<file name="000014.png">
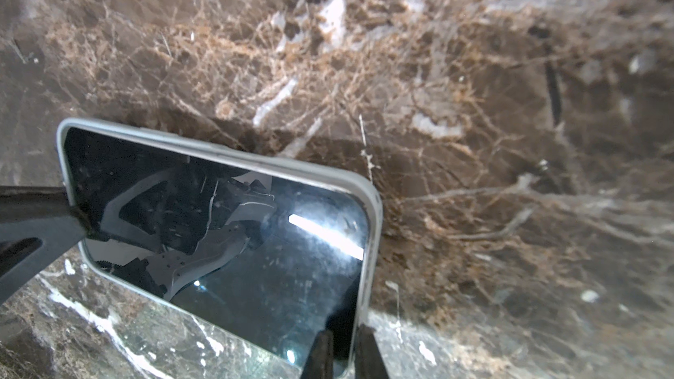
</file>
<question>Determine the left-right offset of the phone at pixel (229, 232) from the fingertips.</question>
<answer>Left by 4.2 cm</answer>
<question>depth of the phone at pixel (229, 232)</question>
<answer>10.3 cm</answer>
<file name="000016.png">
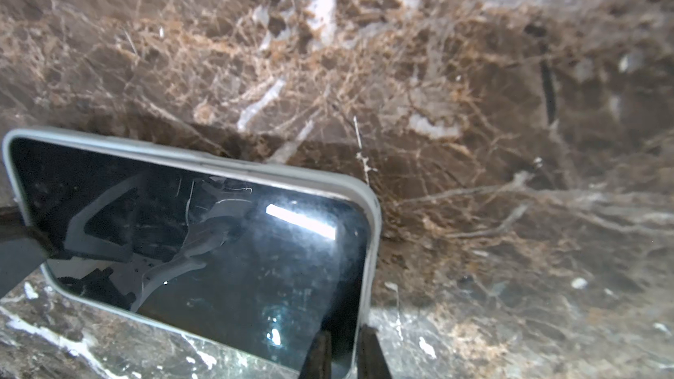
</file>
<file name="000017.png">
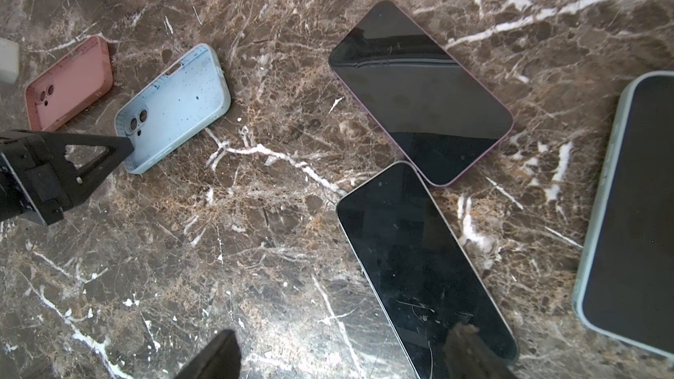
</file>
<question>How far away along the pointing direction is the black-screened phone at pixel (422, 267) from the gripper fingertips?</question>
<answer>8.8 cm</answer>
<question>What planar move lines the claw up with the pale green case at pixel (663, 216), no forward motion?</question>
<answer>Right by 18.7 cm / up by 0.3 cm</answer>
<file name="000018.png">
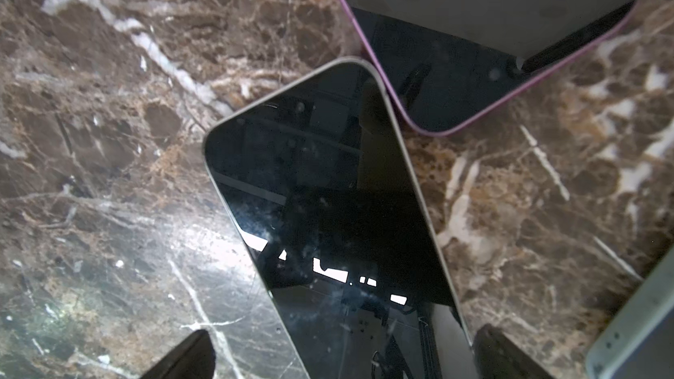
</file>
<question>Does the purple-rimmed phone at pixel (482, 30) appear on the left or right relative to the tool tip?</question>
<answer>Right</answer>
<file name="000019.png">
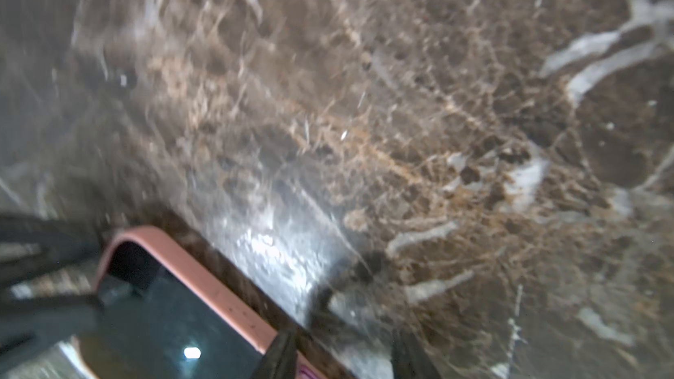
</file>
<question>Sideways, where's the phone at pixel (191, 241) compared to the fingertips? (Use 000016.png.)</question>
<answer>Left by 5.7 cm</answer>
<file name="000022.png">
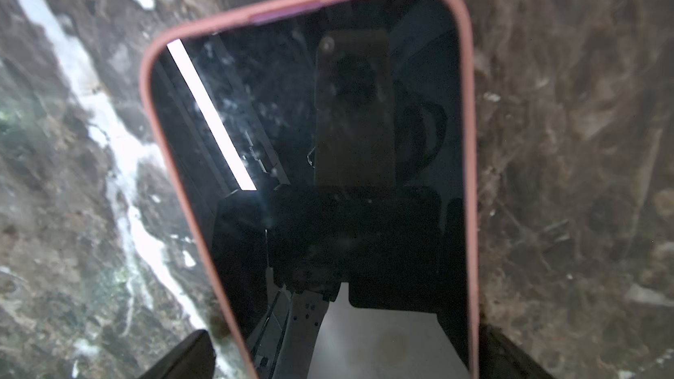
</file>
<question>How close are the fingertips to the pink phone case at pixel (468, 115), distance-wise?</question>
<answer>7.9 cm</answer>
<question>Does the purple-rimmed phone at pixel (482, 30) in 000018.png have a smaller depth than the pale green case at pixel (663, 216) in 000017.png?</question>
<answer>Yes</answer>
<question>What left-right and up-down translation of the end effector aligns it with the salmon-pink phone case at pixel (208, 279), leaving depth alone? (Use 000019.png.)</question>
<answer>Left by 5.2 cm / up by 0.9 cm</answer>
